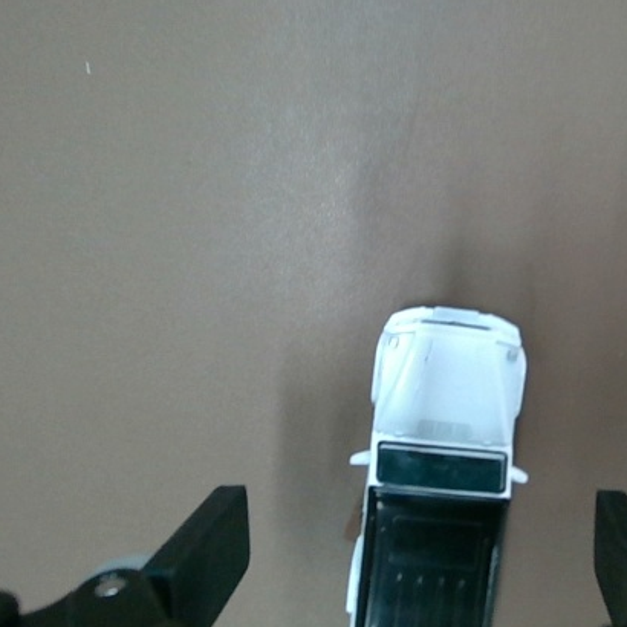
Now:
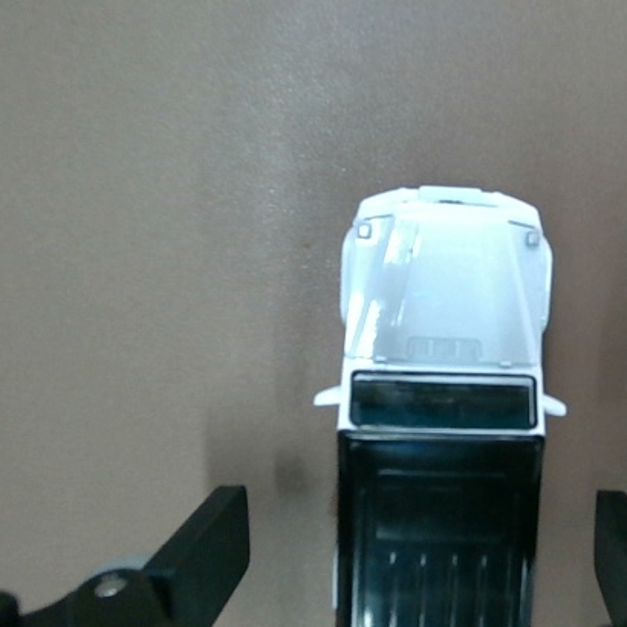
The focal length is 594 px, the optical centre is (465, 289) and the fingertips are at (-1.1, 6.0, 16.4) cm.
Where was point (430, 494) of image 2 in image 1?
[428, 534]
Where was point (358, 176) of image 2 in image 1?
[389, 287]
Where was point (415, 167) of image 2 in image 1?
[432, 284]
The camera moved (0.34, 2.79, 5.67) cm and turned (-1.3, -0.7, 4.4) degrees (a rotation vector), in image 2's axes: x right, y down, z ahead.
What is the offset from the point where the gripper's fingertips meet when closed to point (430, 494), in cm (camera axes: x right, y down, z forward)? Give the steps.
Match in image 1: (428, 534)
Lens distortion: small
With the camera's turn undone = (428, 534) rotated by (1.3, 0.7, -4.4) degrees = (454, 520)
Parallax in y = 520 − 494 = 26 px
Pixels from centre = 520 − 289 = 231 px
Depth = (focal length × move down − pixels from centre × move ahead) ÷ parallax = (594 × 2.79 − 231 × 5.67) ÷ 26 = (1657.26 − 1309.77) ÷ 26 = 347.49 ÷ 26 = 13.4 cm
Right of the camera = (x − centre x) × depth ÷ focal length = (430 − 465) × 13.4 ÷ 594 = -0.8 cm
Down from the camera = (y − centre y) × depth ÷ focal length = (494 − 289) × 13.4 ÷ 594 = 4.6 cm
From the fingertips = (right, down, depth) − fingertips = (-0.8, 4.6, 13.4) − (-1.1, 6.0, 16.4) = (0.3, -1.4, -3.0) cm
If I closed now, would that point be between the fingertips? maybe
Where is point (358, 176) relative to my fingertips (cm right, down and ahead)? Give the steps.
Match in image 1: (389, 287)
Lens distortion: small
With the camera's turn undone = (389, 287) rotated by (1.3, 0.7, -4.4) degrees = (396, 279)
Parallax in y = 279 − 176 = 103 px
Pixels from centre = 279 − 289 = -10 px
Depth = (focal length × move down − pixels from centre × move ahead) ÷ parallax = (594 × 2.79 − (-10) × 5.67) ÷ 103 = (1657.26 − (-56.7)) ÷ 103 = 1713.96 ÷ 103 = 16.6 cm
Right of the camera = (x − centre x) × depth ÷ focal length = (358 − 465) × 16.6 ÷ 594 = -3.0 cm
Down from the camera = (y − centre y) × depth ÷ focal length = (176 − 289) × 16.6 ÷ 594 = -3.2 cm
From the fingertips = (right, down, depth) − fingertips = (-3.0, -3.2, 16.6) − (-1.1, 6.0, 16.4) = (-1.9, -9.2, 0.2) cm
If I closed now, would that point be between the fingertips? no
